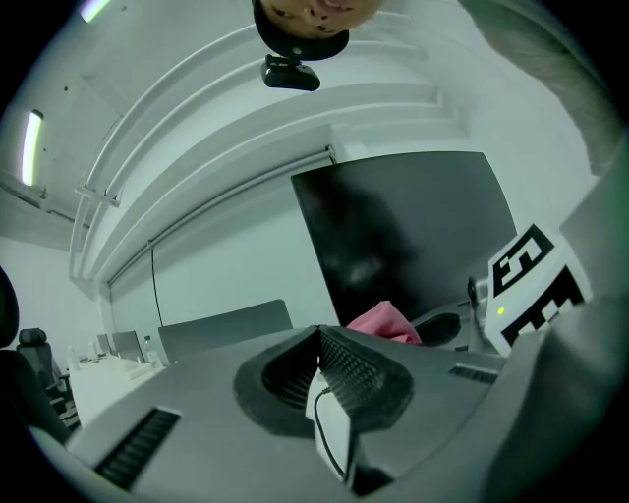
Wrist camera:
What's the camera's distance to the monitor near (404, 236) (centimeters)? 23.6cm
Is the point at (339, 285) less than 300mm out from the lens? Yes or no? yes
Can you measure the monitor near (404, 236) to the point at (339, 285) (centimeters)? 14.2cm
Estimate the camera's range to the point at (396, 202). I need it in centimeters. 24.1cm
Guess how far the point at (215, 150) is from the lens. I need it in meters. 0.728m
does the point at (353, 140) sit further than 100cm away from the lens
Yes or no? no
